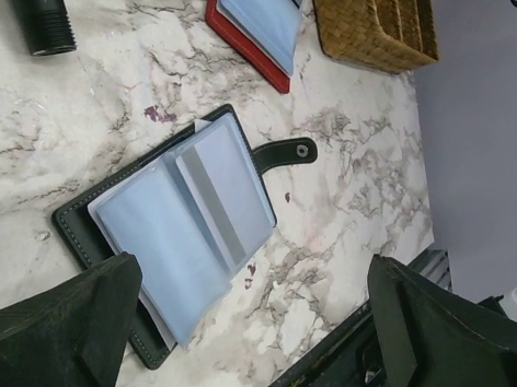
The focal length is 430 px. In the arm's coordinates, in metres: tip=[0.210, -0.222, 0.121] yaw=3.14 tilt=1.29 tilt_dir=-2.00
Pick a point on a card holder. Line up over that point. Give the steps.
Card holder: pixel (75, 223)
Where the gripper would land: (76, 274)
Gap right in the image ≈ -0.007 m
Gap up in the image ≈ 0.024 m
Image right, in the arm's axes = (cos(yaw), sin(yaw)) = (cos(3.14), sin(3.14)) = (-1.000, 0.002)
Image up, in the arm's axes = (-sin(yaw), cos(yaw)) = (-0.002, -1.000)
Move = gap right * image right + gap up * image up = -0.007 * (-1.000, 0.002) + 0.024 * (-0.002, -1.000) = (0.007, -0.024) m
Goal = tip + move = (0.210, -0.222) + (0.007, -0.024) = (0.217, -0.246) m
Length of the move = sqrt(0.007^2 + (-0.024)^2) = 0.025 m
Lined up before moving (within 0.02 m)? 0.025 >= 0.02, so no
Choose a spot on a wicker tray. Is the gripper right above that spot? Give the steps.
Wicker tray: pixel (374, 15)
Where the gripper would land: (76, 274)
Gap right in the image ≈ 0.239 m
Gap up in the image ≈ 0.253 m
Image right, in the arm's axes = (cos(yaw), sin(yaw)) = (cos(3.14), sin(3.14)) = (-1.000, 0.002)
Image up, in the arm's axes = (-sin(yaw), cos(yaw)) = (-0.002, -1.000)
Move = gap right * image right + gap up * image up = 0.239 * (-1.000, 0.002) + 0.253 * (-0.002, -1.000) = (-0.240, -0.253) m
Goal = tip + move = (0.210, -0.222) + (-0.240, -0.253) = (-0.030, -0.475) m
Length of the move = sqrt((-0.240)^2 + (-0.253)^2) = 0.349 m
Lined up (within 0.02 m)? 0.349 >= 0.02, so no
